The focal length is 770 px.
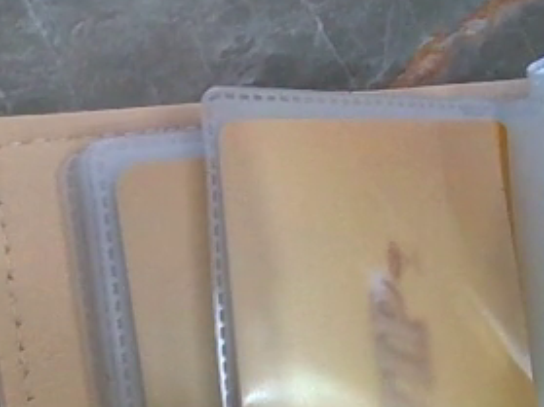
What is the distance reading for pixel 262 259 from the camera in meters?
0.105

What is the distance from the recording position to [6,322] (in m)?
0.092

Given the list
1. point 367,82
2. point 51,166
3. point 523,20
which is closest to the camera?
point 51,166

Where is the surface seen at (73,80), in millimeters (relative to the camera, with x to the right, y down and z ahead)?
(-27, -17, 102)

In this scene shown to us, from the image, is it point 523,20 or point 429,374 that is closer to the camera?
point 429,374

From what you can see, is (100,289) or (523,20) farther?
(523,20)

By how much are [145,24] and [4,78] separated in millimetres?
22

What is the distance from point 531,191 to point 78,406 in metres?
0.083

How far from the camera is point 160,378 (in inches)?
3.87

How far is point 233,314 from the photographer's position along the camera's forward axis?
4.03 inches

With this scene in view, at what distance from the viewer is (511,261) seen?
5.07 inches

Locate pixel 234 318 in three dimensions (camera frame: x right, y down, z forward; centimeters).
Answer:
(-0.5, 1.5, 10.2)

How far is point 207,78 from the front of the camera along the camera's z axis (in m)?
0.113

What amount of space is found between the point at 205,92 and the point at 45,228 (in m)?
0.031

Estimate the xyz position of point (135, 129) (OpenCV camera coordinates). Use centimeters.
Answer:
(-1.9, -1.0, 10.4)

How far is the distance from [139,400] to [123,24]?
0.051m

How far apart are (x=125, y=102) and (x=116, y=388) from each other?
0.039 m

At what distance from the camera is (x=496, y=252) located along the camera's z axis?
5.01 inches

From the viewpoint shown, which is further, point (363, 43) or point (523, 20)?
point (523, 20)

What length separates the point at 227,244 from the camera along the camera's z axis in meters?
0.103

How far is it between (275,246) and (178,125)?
0.022 meters

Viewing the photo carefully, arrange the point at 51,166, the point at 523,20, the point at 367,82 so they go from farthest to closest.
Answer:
the point at 523,20 > the point at 367,82 > the point at 51,166

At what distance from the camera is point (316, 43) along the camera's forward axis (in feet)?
0.405
